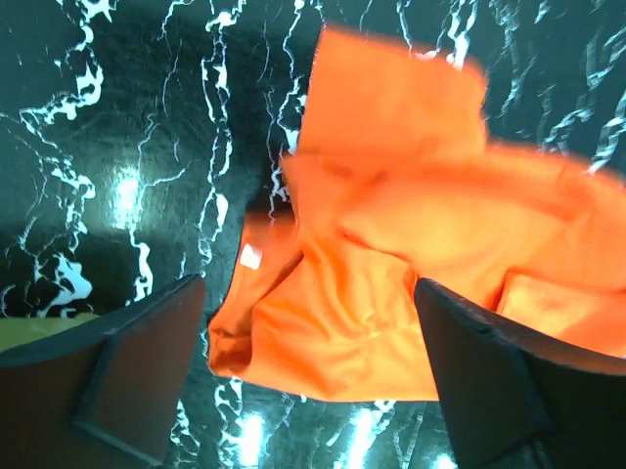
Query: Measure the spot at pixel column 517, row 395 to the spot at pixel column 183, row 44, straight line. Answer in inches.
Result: My estimate is 12 in.
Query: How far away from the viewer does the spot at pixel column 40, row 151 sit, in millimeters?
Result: Its depth is about 270 mm.
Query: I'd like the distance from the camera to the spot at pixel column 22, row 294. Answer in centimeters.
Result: The spot at pixel column 22, row 294 sits about 29 cm away.
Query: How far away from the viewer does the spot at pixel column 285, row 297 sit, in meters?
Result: Roughly 0.34 m from the viewpoint.
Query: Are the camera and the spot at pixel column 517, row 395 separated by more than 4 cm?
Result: Yes
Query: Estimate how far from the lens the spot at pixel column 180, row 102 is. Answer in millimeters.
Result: Estimated at 282 mm.
